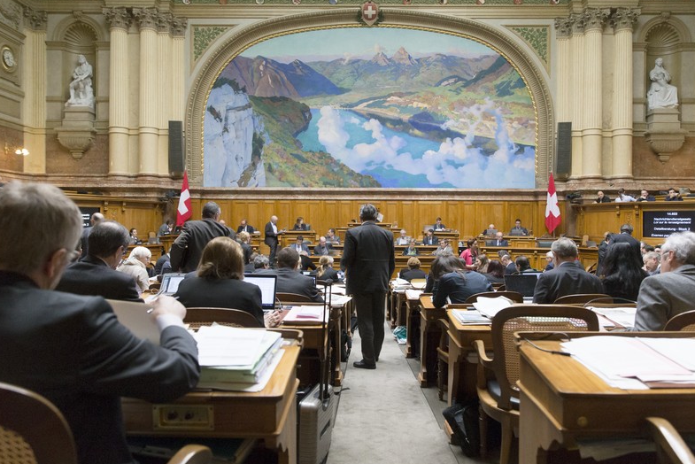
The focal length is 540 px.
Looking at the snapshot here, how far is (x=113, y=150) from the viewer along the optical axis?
583 inches

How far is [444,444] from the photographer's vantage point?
3583 millimetres

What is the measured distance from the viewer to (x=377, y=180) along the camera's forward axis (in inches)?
622

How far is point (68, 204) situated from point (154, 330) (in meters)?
0.42

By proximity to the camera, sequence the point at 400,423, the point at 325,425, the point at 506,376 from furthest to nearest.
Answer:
the point at 400,423, the point at 325,425, the point at 506,376

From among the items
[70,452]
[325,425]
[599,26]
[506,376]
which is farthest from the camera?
[599,26]

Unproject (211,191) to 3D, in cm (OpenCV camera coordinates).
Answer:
(-390, -115, 1555)

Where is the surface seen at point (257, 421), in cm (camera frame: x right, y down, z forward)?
(-27, 56, 159)

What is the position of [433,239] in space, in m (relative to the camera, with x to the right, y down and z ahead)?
(2.13, 0.19, 13.27)

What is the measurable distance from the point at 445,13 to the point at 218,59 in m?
6.64

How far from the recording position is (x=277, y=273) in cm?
494

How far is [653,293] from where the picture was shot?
8.24 feet

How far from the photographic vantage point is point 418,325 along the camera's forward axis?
6.34 meters

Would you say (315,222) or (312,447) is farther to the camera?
(315,222)

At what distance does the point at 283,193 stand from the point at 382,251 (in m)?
10.4

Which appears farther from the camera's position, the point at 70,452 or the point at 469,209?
the point at 469,209

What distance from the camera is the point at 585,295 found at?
12.1 feet

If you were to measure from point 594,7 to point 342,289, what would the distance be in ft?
40.2

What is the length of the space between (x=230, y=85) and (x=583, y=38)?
32.7 feet

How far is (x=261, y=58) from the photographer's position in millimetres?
15820

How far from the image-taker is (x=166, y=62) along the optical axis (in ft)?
49.4

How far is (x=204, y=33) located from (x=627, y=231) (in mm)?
12751

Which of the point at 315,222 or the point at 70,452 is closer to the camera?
the point at 70,452
